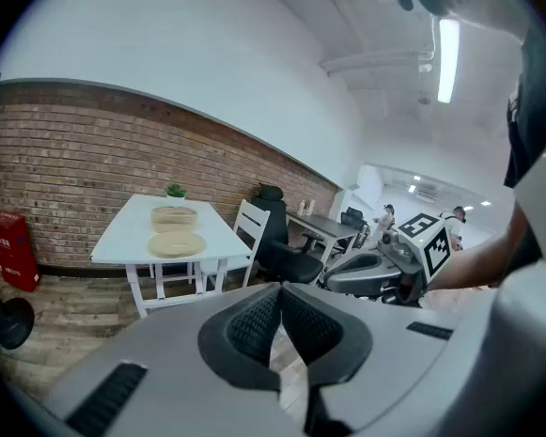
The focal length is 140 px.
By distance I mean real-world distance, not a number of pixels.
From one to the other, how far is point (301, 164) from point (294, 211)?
26.59 inches

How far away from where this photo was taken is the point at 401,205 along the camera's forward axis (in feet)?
13.929

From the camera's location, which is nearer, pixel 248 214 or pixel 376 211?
pixel 248 214

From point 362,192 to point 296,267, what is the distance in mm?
3518

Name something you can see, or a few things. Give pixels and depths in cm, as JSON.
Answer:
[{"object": "box", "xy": [175, 217], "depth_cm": 54.8}]

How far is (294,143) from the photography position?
1469mm

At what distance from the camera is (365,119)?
7.832 feet

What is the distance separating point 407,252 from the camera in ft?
0.536

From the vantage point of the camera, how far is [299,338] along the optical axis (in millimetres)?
83

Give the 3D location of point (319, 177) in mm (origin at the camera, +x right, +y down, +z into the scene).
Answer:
(782, -689, 2232)

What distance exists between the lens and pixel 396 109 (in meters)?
1.680

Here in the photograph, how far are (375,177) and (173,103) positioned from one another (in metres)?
5.299

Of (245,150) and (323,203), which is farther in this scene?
(323,203)

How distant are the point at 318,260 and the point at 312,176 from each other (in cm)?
131.2

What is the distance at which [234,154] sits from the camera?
123.2 centimetres

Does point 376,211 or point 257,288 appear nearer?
point 257,288

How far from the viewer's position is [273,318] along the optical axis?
0.094m

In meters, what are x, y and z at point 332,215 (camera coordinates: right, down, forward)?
(1.258, -0.053, 2.875)
